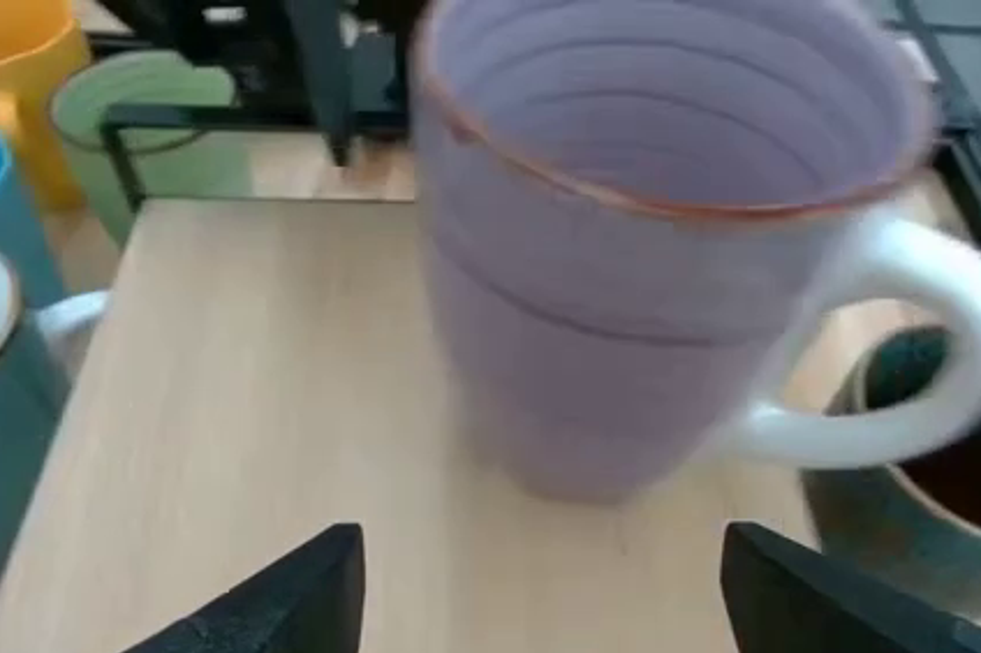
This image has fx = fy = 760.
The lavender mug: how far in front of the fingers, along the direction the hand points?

The lavender mug is 9.0 centimetres ahead.

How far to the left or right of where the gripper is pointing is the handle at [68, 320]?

16.7 centimetres to the left or so.

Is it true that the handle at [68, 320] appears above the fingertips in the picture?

Yes.

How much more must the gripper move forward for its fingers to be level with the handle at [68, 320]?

18.0 centimetres.

